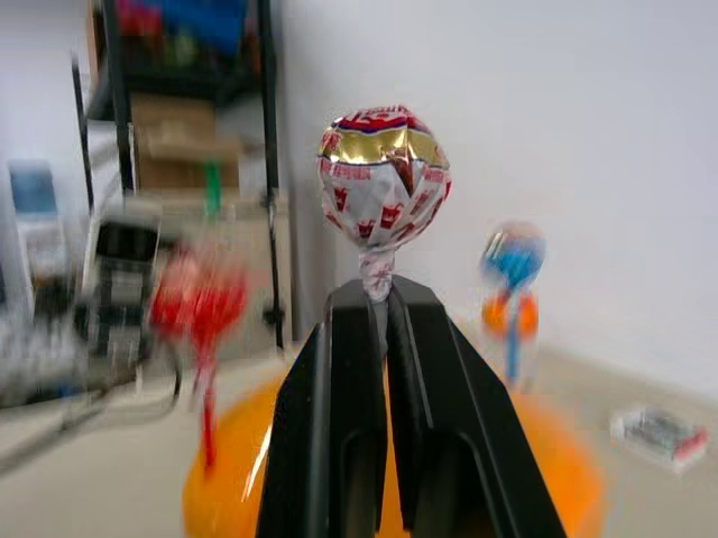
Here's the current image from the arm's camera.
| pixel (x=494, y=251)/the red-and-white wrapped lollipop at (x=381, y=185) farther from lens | pixel (x=494, y=251) |
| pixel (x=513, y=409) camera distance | 63 millimeters |
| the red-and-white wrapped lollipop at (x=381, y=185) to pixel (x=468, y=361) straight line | 35 millimeters |
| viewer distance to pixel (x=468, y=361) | 67 millimeters |
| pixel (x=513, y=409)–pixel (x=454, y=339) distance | 14 millimeters |
